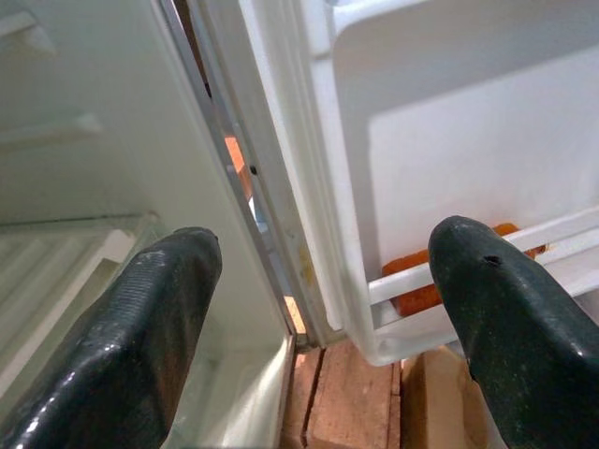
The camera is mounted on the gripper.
1. I need to know which is nearer the camera, the surface at (365, 345) or the surface at (519, 282).
1) the surface at (365, 345) 2) the surface at (519, 282)
2
2. Tell me which of the orange packet at pixel (418, 299) and the surface at (335, 383) is more distant from the lens.
1) the surface at (335, 383) 2) the orange packet at pixel (418, 299)
1
3. What's the depth of the surface at (501, 152) in this frame?
1) 35.9 cm 2) 57.6 cm
1
4. Figure out whether the surface at (197, 245) or the surface at (445, 168) is nearer the camera.
1) the surface at (445, 168) 2) the surface at (197, 245)
2
5. Please determine how far apart the orange packet at pixel (418, 299) and the surface at (197, 245) are.
1) 18.4 cm 2) 30.8 cm
2
6. How far is the surface at (539, 113) from where the picture was taken?
1) 154.8 cm 2) 56.4 cm 3) 34.0 cm 4) 93.4 cm
3
